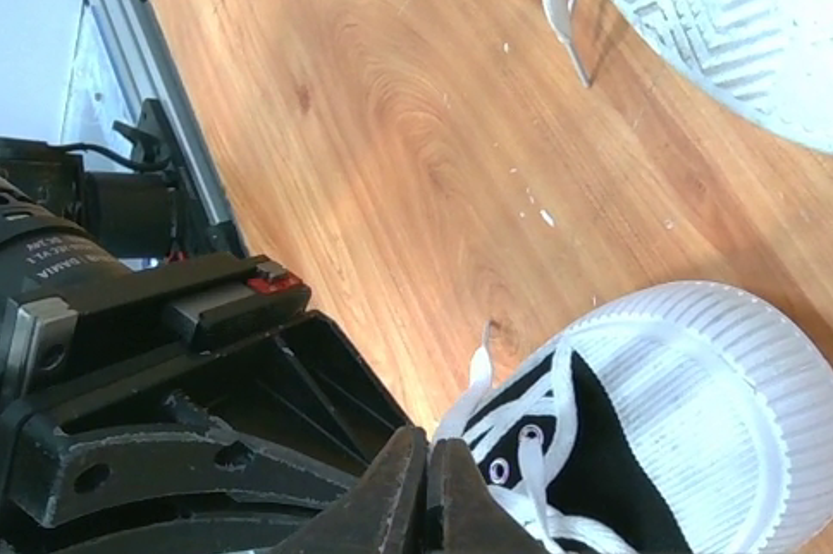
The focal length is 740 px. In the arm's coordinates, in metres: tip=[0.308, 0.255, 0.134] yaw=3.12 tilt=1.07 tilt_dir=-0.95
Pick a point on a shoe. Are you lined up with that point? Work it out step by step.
Shoe: at (663, 439)
Where the gripper would land if lowered straight down: (656, 402)
Error right in the picture ≈ 0.002 m
Error up in the picture ≈ -0.010 m
Picture right, in the arm's axes = (cos(yaw), sin(yaw)) = (cos(3.12), sin(3.12)) = (-1.000, 0.022)
Picture up, in the arm's axes = (-sin(yaw), cos(yaw)) = (-0.022, -1.000)
Move = error right * picture right + error up * picture up = 0.002 * (-1.000, 0.022) + (-0.010) * (-0.022, -1.000) = (-0.002, 0.010) m
New position = tip + move = (0.308, 0.255) + (-0.002, 0.010) = (0.306, 0.265) m
Length of the move = sqrt((-0.002)^2 + 0.010^2) = 0.010 m
Lined up (within 0.02 m)? 0.010 < 0.02, so yes
